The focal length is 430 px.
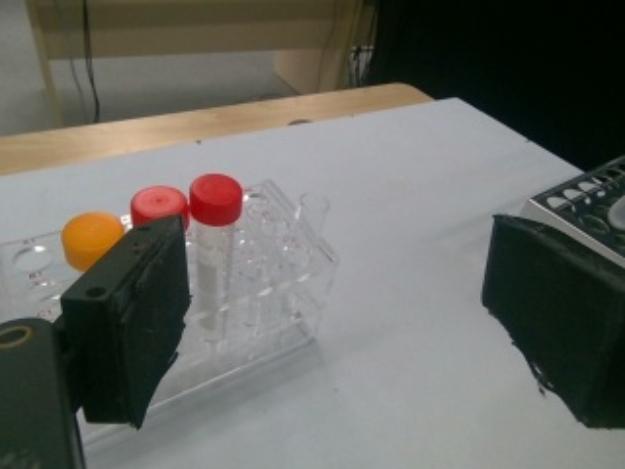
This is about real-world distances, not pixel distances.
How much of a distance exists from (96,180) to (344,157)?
0.240 meters

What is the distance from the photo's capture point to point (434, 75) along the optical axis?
1307mm

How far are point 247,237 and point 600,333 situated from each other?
7.10 inches

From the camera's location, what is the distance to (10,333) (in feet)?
0.202

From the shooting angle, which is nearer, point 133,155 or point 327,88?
point 133,155

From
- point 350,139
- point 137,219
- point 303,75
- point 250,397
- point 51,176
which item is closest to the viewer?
point 137,219

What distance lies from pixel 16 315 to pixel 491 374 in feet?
0.879

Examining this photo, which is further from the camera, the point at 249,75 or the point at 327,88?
the point at 249,75

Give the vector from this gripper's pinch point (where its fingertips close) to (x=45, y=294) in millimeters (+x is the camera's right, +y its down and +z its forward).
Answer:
(-123, 24, 70)

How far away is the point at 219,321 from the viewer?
0.209 metres

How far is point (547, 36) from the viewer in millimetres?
985

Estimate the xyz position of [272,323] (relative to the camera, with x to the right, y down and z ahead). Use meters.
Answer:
(-0.023, 0.050, 0.239)

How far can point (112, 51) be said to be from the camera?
135.6 centimetres

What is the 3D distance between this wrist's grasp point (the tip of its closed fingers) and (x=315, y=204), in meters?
0.094

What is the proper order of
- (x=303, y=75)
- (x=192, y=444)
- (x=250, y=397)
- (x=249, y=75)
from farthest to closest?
(x=249, y=75)
(x=303, y=75)
(x=250, y=397)
(x=192, y=444)

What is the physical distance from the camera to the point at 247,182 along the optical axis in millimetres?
386

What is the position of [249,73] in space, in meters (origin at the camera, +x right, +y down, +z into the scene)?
(-0.348, -0.880, 2.298)

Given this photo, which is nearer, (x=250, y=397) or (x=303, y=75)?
(x=250, y=397)

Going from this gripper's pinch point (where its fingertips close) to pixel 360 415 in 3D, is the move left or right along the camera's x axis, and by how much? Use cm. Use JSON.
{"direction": "right", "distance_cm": 2.2}

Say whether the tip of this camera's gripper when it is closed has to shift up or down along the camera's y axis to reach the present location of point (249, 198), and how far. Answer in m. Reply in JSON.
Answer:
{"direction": "up", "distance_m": 0.024}

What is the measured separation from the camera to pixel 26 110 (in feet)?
5.494

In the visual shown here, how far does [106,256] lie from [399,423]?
0.214 metres

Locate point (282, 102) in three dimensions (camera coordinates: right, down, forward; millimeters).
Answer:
(-41, -176, 566)

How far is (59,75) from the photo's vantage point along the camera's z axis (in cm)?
159.5

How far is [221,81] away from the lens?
216.9cm

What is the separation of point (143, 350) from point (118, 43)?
1552mm
